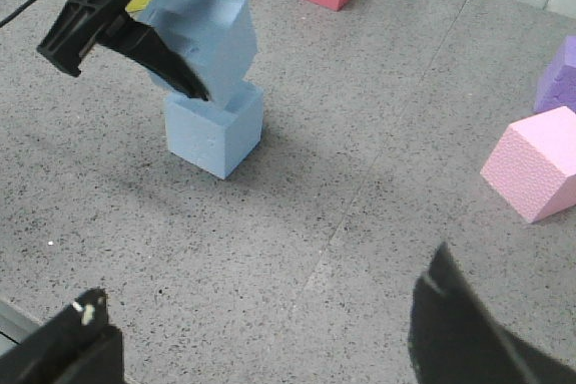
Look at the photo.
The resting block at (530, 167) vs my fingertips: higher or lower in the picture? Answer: Higher
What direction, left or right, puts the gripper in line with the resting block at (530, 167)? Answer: right
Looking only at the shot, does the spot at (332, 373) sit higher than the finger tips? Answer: Nope
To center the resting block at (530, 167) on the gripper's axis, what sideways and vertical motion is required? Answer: Right: 21.2 centimeters / down: 5.2 centimeters
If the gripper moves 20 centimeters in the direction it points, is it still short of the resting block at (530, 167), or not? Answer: Yep
